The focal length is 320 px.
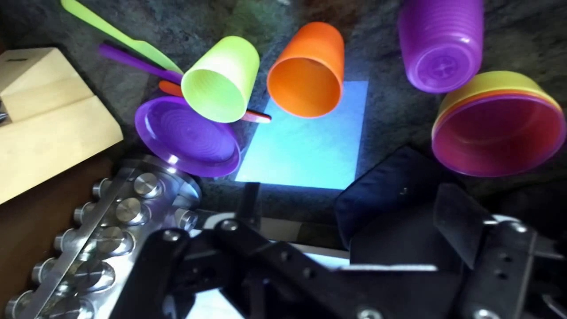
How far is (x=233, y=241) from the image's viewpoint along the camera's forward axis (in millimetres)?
107

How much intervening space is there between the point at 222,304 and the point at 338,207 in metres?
0.332

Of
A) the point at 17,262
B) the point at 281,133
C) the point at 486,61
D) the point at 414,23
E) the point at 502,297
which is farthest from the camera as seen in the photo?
the point at 17,262

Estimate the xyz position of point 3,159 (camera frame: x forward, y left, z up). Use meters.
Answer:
(0.431, 0.374, 0.003)

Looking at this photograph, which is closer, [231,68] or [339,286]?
[339,286]

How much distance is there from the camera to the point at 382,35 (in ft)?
1.147

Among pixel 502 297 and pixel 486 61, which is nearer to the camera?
pixel 502 297

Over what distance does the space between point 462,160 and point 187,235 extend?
0.375 m

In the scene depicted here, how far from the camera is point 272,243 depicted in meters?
0.099

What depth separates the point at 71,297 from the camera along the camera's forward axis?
495 millimetres

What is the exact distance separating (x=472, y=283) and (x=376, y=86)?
349 millimetres

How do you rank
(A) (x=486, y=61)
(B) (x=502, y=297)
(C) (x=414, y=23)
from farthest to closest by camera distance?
(A) (x=486, y=61) > (C) (x=414, y=23) > (B) (x=502, y=297)

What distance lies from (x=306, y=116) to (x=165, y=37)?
0.781 ft

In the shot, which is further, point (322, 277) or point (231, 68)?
point (231, 68)

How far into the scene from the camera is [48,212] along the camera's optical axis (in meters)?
0.601

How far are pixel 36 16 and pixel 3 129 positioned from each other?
165 mm

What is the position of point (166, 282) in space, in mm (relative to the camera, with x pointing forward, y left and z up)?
(88, 32, -33)

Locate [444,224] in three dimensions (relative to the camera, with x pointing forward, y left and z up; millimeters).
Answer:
(150, -73, -29)

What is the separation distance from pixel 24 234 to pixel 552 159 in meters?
0.817

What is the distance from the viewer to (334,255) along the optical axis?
0.607m

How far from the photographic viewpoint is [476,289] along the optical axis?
78mm

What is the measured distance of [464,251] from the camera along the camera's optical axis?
133 mm

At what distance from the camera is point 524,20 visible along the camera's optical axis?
0.303 meters
